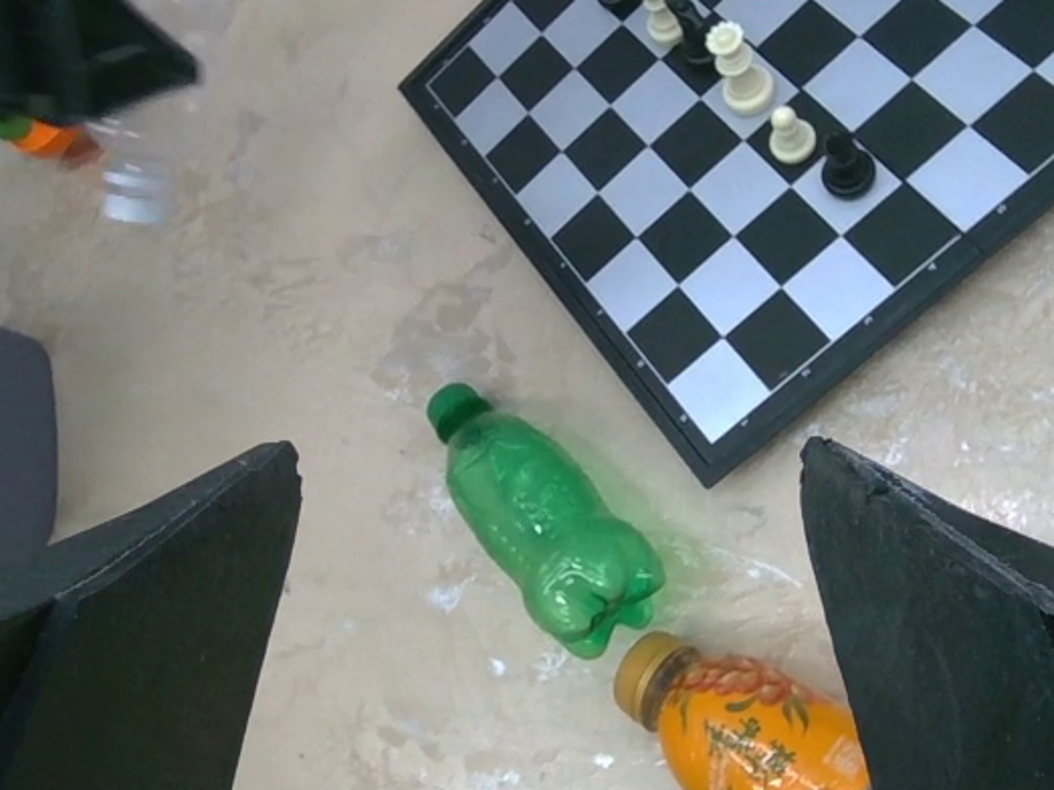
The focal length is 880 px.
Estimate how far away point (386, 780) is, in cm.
45.7
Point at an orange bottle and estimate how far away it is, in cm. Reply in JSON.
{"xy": [758, 736], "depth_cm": 32.5}
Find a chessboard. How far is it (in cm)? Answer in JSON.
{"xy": [984, 7], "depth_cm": 39.8}
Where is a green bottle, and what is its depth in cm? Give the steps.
Location: (580, 562)
Opposite edges: (491, 555), (583, 471)
Apparent size = √((583 - 491)² + (555 - 471)²) = 125 px
Physical size ≈ 5.7 cm
Depth = focal length × physical size / apparent size = 880 × 5.7 / 125 = 40.1 cm
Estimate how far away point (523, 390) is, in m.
0.476
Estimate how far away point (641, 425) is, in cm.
44.3
